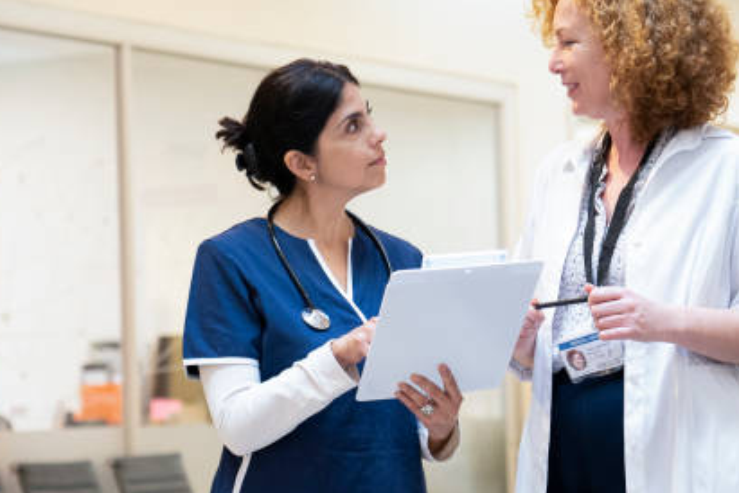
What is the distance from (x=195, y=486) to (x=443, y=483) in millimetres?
1786

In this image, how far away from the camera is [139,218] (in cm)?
661

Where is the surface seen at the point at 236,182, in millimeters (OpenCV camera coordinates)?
(-649, -311, 7069)

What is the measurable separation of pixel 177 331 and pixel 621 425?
175 inches

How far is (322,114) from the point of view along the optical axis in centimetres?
291

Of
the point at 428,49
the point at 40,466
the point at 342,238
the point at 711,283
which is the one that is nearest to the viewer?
the point at 711,283

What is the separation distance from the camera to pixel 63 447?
20.5ft

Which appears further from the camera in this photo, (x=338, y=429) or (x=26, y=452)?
(x=26, y=452)

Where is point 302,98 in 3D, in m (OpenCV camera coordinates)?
(-0.13, -0.30, 2.91)

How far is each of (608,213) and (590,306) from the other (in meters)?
0.29

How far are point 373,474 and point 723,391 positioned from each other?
674 mm

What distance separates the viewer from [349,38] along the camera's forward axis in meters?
7.58

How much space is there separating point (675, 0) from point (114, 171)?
4.32m

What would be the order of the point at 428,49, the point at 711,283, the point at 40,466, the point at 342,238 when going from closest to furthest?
the point at 711,283 < the point at 342,238 < the point at 40,466 < the point at 428,49

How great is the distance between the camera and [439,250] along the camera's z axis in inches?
321

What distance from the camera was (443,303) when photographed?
2.48 metres

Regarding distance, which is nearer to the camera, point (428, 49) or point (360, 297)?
point (360, 297)

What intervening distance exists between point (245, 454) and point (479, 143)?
19.6 feet

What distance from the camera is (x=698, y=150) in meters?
2.58

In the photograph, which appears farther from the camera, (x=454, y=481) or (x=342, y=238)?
(x=454, y=481)

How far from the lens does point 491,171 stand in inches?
339

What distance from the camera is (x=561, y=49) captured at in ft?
8.86

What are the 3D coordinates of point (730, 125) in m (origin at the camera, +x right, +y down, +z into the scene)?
(2.44, -0.82, 9.79)
